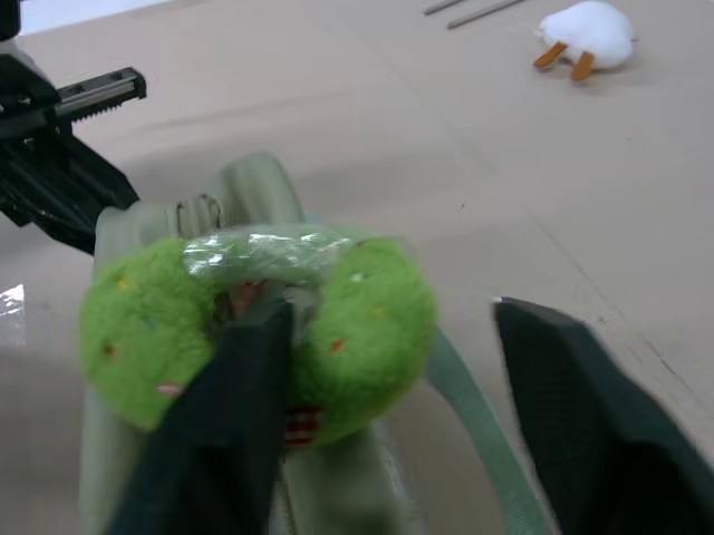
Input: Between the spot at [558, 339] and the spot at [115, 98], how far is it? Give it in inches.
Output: 9.1
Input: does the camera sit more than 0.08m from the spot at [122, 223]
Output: Yes.
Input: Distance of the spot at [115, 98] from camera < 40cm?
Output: Yes.
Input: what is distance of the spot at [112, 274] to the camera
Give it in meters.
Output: 0.102
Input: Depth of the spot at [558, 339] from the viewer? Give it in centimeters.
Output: 7.6
